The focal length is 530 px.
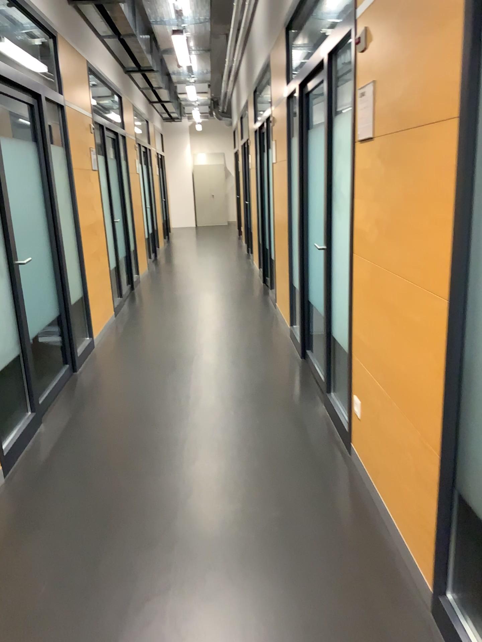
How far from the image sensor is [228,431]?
3152 mm

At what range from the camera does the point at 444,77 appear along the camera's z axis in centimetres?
146

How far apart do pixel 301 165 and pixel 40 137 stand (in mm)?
1928

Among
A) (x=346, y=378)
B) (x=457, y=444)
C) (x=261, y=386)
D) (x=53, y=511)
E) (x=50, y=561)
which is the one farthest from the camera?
(x=261, y=386)

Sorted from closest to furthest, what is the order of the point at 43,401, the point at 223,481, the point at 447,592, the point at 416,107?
the point at 416,107
the point at 447,592
the point at 223,481
the point at 43,401

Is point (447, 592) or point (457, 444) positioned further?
point (447, 592)

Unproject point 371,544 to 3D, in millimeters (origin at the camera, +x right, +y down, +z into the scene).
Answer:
(525, 920, 2127)

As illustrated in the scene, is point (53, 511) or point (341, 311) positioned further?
point (341, 311)

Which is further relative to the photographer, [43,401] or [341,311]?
[43,401]

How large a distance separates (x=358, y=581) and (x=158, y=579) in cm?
74

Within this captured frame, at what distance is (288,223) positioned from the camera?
450 cm

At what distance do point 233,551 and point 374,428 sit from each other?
30.9 inches

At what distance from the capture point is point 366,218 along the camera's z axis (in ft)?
7.52

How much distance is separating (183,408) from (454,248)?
239 centimetres

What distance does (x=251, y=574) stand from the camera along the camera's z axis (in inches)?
78.8

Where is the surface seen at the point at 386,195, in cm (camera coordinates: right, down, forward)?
(55, -44, 200)

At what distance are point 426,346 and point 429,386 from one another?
0.13 metres

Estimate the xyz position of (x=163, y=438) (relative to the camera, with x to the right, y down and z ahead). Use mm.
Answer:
(-445, 724, 3086)

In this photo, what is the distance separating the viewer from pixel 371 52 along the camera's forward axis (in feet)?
6.76

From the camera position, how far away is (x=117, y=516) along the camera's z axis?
7.77 feet

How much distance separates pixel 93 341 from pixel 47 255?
1220mm

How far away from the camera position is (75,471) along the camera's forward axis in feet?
9.09

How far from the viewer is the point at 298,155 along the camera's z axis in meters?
3.96
